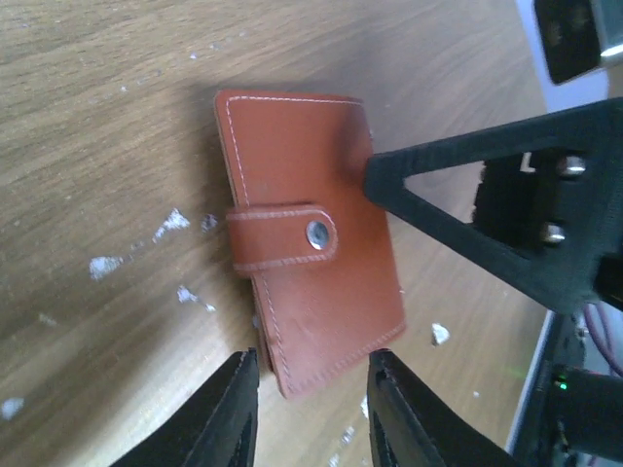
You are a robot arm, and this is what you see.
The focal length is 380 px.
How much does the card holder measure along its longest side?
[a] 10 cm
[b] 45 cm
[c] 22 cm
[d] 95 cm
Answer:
[a]
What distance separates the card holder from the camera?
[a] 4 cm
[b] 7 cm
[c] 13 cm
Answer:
[c]
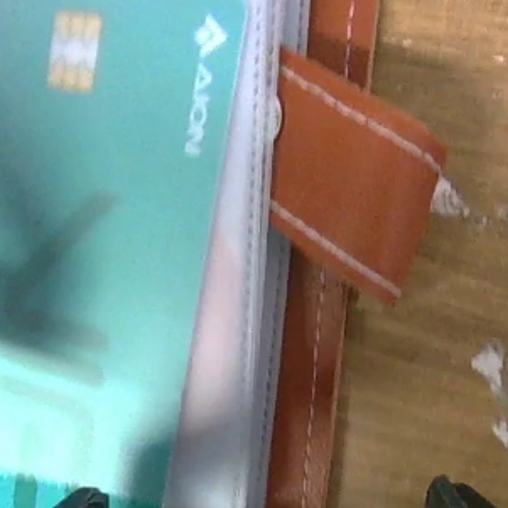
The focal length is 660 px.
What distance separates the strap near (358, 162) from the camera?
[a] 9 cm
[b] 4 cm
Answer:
[a]
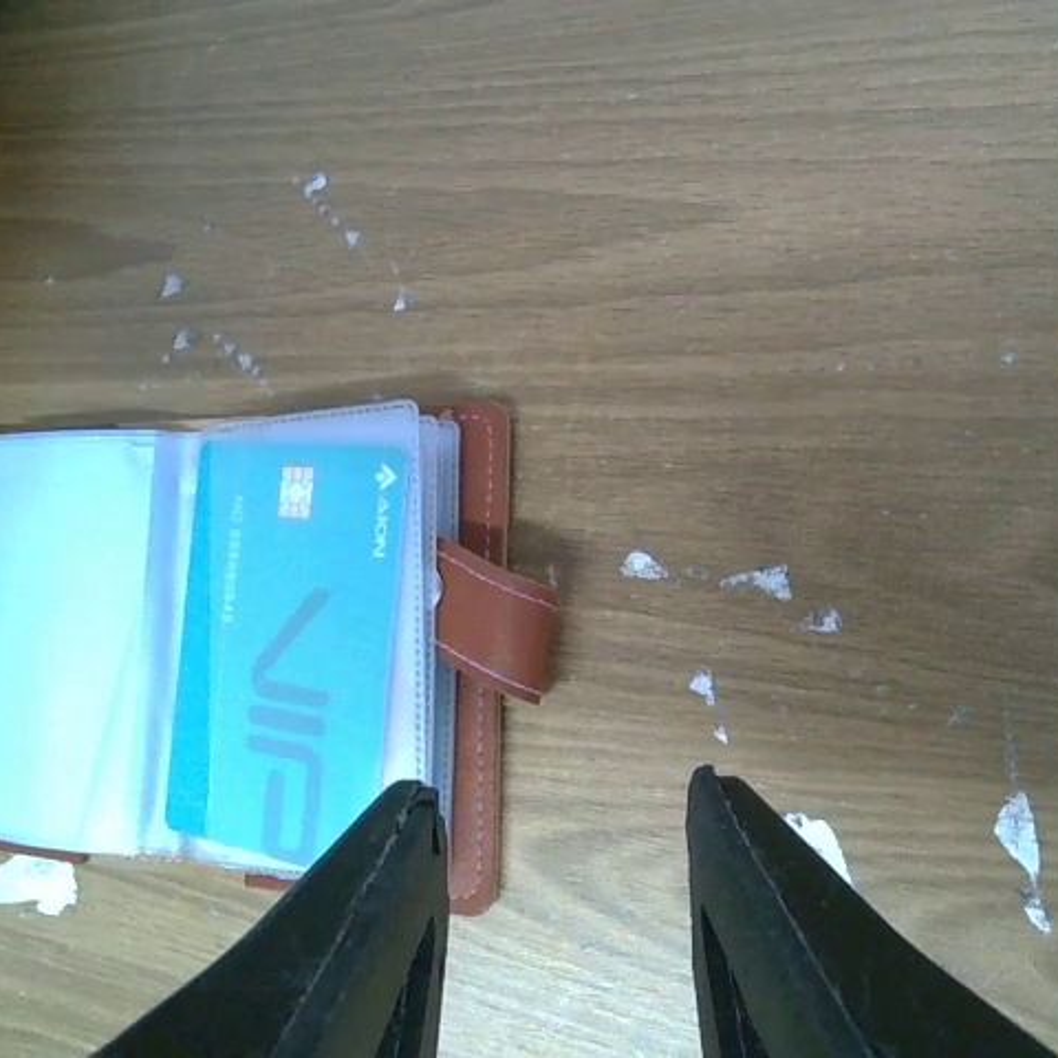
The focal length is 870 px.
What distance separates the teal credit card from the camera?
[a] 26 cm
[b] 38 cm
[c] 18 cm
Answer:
[c]
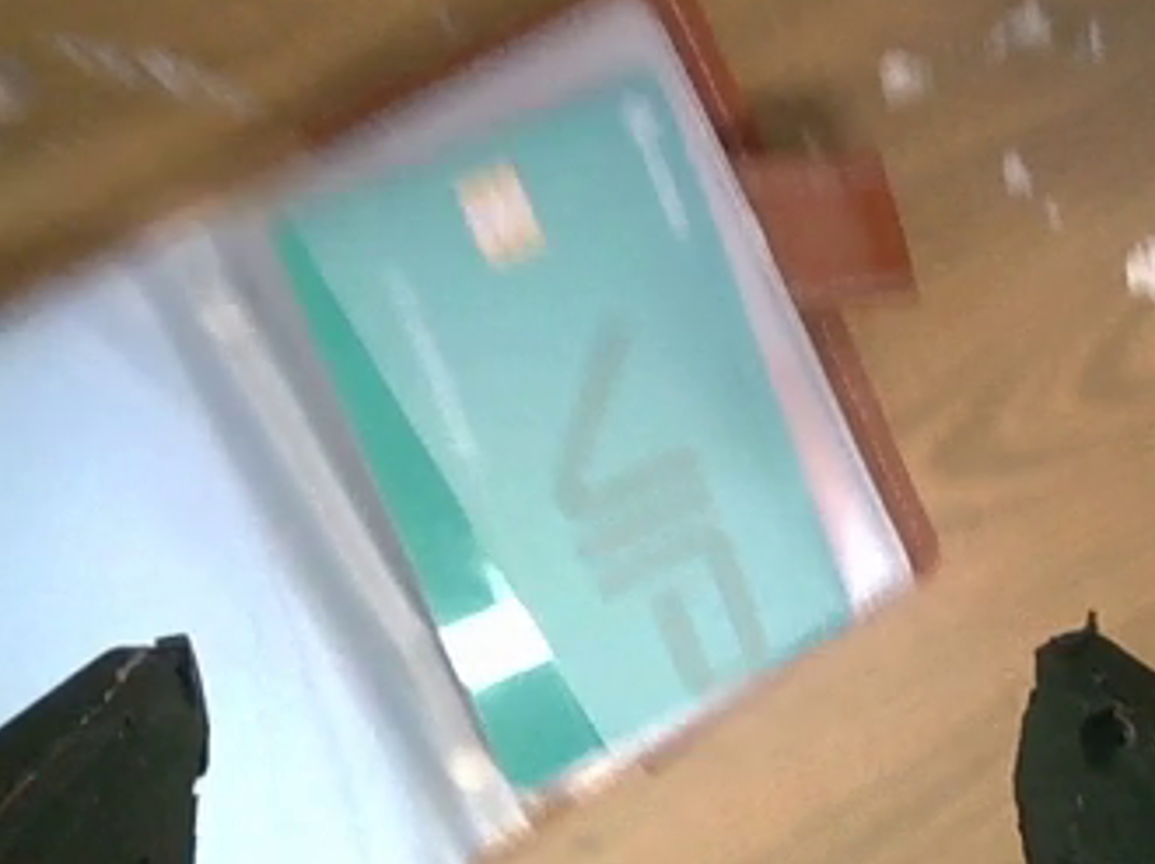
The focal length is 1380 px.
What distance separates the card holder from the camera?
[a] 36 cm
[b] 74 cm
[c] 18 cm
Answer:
[c]
